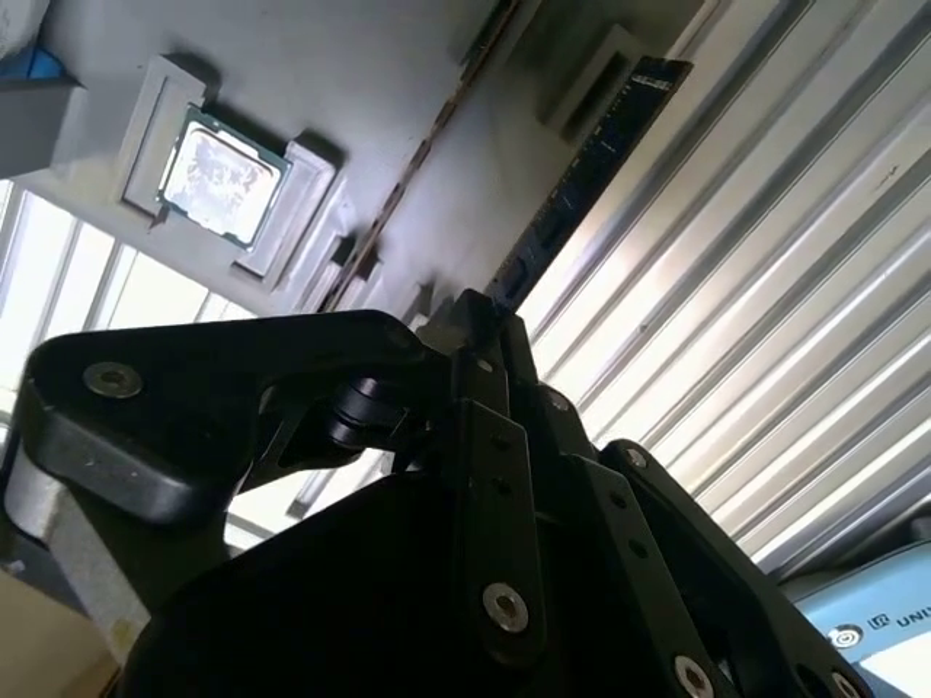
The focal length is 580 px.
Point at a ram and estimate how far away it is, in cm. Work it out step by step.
Position in the image: (582, 167)
Edges: (494, 302), (668, 60)
Span in pixels = √((668 - 494)² + (302 - 60)²) = 298 px
Physical span ≈ 7.2 cm
Distance from the camera = focal length × physical span / span in pixels = 580 × 7.2 / 298 = 14.0 cm
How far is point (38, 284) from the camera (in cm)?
23.6
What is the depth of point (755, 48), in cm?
19.2
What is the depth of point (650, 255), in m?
0.226
